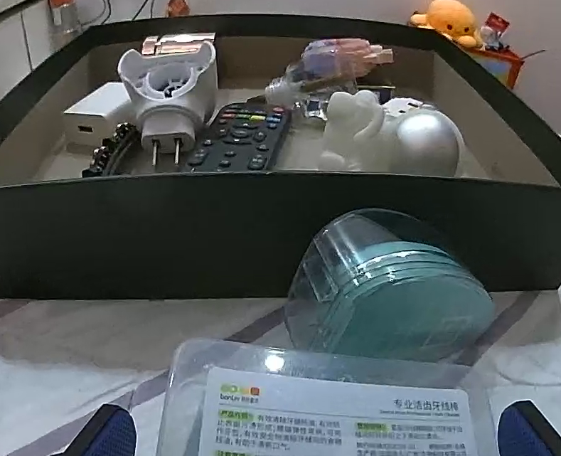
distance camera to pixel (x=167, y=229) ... 14.1 cm
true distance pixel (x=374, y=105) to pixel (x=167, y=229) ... 10.6 cm
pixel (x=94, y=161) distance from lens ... 21.4 cm
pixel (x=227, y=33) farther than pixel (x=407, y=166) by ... 12.1 cm
